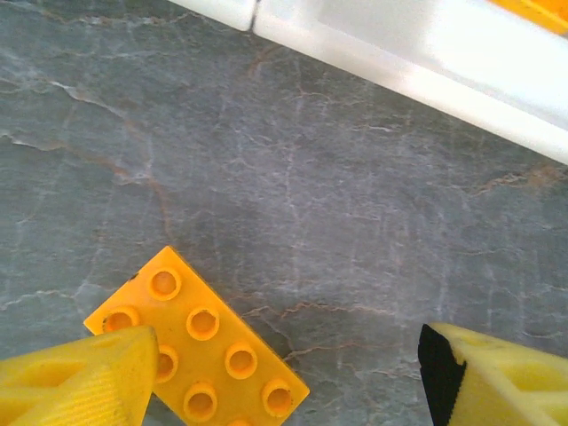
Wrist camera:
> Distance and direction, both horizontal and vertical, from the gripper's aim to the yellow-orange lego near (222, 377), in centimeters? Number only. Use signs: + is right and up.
-1.8, -1.6
